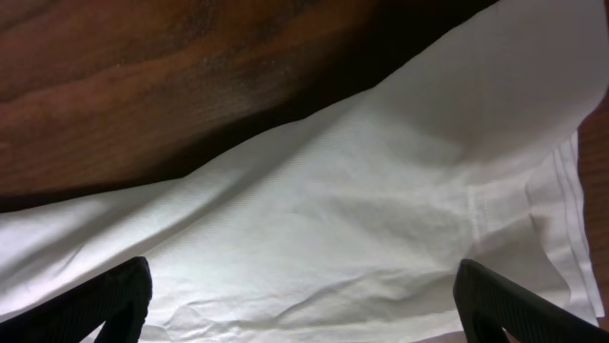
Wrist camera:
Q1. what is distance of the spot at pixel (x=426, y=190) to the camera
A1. The camera is 0.134 metres from the spot at pixel (x=426, y=190).

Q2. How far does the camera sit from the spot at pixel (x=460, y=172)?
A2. Maybe 0.127 metres.

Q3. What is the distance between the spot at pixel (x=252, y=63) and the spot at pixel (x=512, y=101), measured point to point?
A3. It's about 0.102 metres.

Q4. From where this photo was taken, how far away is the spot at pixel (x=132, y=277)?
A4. Depth: 0.085 metres.

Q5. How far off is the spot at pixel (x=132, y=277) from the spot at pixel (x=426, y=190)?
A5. Somewhere around 0.114 metres.

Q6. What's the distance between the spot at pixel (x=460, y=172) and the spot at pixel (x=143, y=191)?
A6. Roughly 0.157 metres in a straight line.

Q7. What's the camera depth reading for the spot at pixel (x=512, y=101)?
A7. I'd estimate 0.110 metres.

